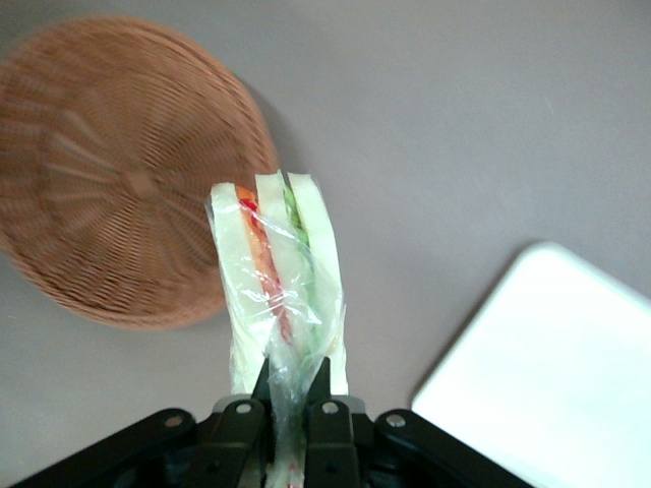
Question: Distance from the small triangular wedge sandwich at (277, 296) to the basket at (111, 172)?
A) 23.4 centimetres
B) 34.7 centimetres
Answer: B

Question: Distance from the spot at (561, 163) to the spot at (368, 380)?
A) 62.8 centimetres
B) 32.2 centimetres
Answer: B

Question: Distance from the spot at (564, 422) to the spot at (331, 113)?
A) 46.0 centimetres
B) 28.9 centimetres
C) 73.1 centimetres
Answer: A

Question: Distance from the spot at (554, 138) to the spot at (459, 130)?
A) 16.9 centimetres
B) 29.2 centimetres
C) 9.8 centimetres
Answer: C

Question: So is the basket at (111, 172) further from the camera than 80 centimetres, would you say?
A) No
B) Yes
Answer: A

Question: Determine whether the small triangular wedge sandwich at (277, 296) or the spot at (564, 422) is closer to the camera.
A) the spot at (564, 422)
B) the small triangular wedge sandwich at (277, 296)
Answer: B

